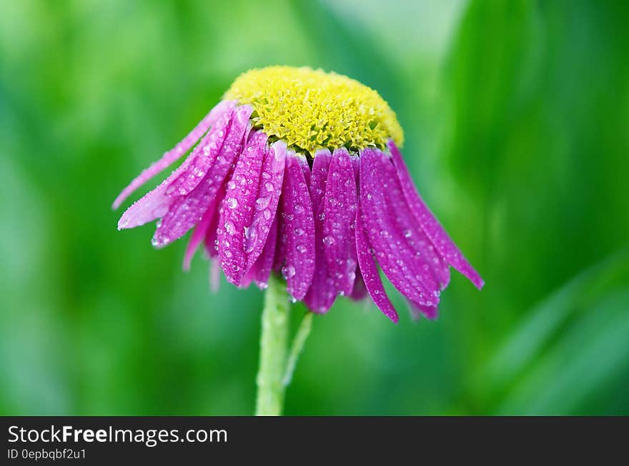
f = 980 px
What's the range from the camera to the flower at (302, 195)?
Around 11.0 centimeters
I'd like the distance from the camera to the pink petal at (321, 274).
Around 11.1 centimeters
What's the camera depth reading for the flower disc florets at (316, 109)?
Around 10.9 centimeters
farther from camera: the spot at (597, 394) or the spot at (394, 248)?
The spot at (597, 394)
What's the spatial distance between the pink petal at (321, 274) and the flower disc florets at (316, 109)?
Around 1.9 centimeters
